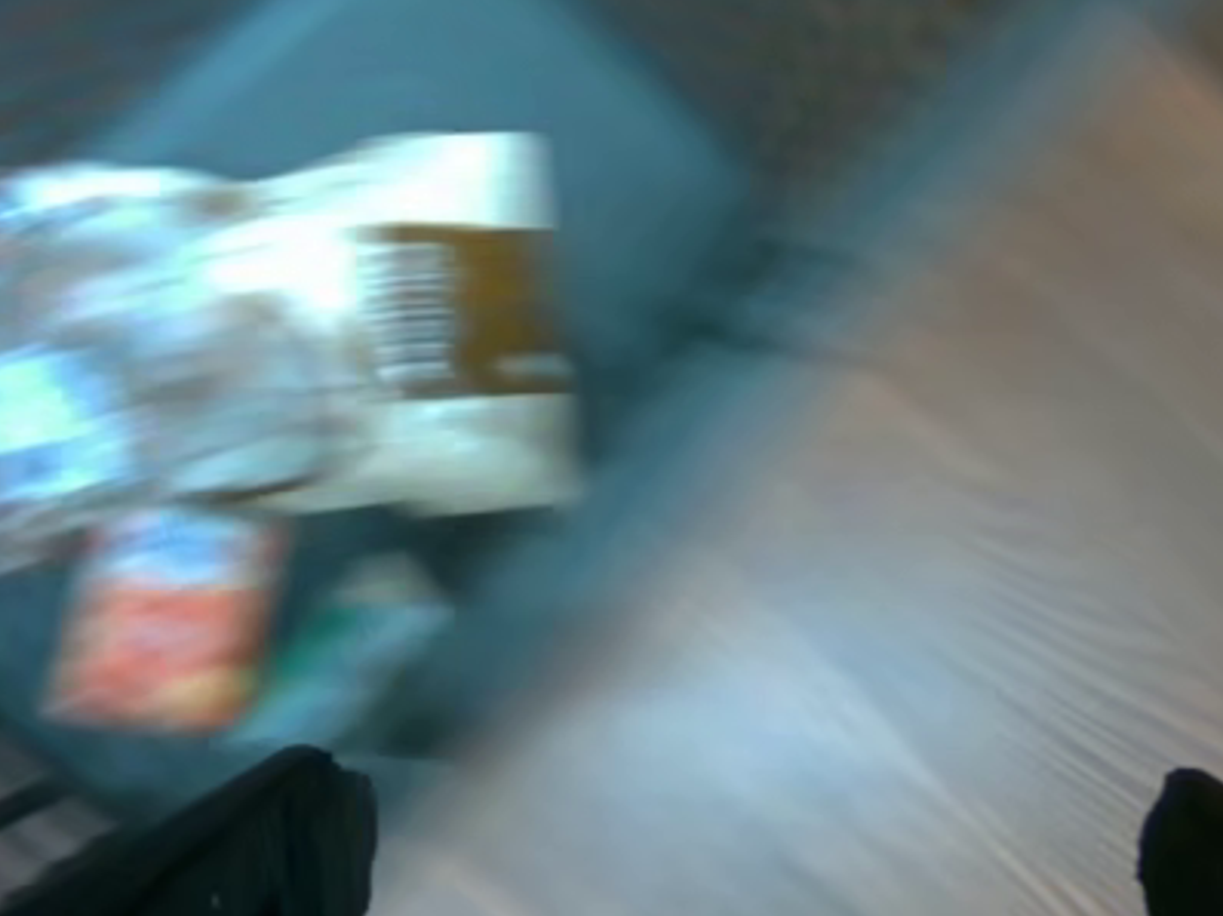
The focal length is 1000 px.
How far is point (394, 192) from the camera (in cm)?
38.7
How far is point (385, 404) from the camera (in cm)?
37.7
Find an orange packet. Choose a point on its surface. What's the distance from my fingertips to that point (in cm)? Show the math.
Where the fingertips would meet: at (745, 811), depth ~ 9.5 cm
Orange packet: at (173, 597), depth ~ 35.1 cm
Ahead = object depth - fingertip depth = 35.1 - 9.5 = 25.6 cm
Right of the fingertips ~ -20.5 cm
Down from the fingertips ~ 1.6 cm
Distance = sqrt(ahead**2 + right**2 + down**2) = sqrt(25.6**2 + (-20.5)**2 + 1.6**2) = 32.8 cm
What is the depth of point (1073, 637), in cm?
47.7
